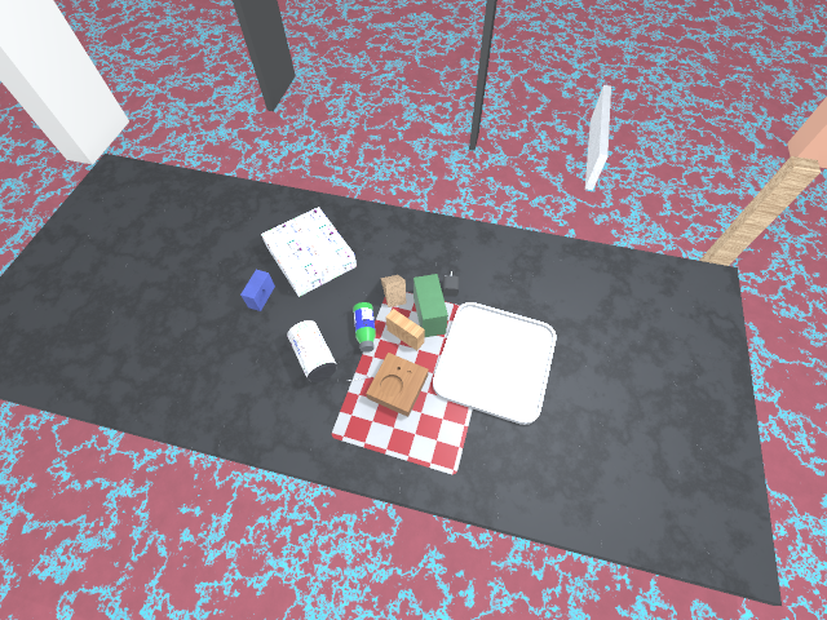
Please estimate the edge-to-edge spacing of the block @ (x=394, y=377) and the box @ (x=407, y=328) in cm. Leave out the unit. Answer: 4.1
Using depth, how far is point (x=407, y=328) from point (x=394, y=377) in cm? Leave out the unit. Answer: 10.6
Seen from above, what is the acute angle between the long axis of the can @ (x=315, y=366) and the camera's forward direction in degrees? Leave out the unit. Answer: 28
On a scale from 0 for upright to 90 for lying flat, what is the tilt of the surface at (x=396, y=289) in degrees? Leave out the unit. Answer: 1
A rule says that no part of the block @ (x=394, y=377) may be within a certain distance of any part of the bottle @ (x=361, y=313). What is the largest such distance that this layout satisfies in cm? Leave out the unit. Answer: 3.4
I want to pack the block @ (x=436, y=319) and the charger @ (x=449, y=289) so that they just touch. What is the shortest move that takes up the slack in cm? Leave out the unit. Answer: 1.4
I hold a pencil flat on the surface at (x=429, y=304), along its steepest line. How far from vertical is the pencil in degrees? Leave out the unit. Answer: 90
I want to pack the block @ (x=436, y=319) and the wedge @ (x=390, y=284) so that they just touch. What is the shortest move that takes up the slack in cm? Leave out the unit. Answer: 2.0
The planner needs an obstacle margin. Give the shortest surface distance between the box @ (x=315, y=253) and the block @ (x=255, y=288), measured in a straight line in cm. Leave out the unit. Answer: 3.3
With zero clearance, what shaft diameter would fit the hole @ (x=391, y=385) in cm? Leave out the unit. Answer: 4.7
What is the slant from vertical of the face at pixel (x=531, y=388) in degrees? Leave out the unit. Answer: 90
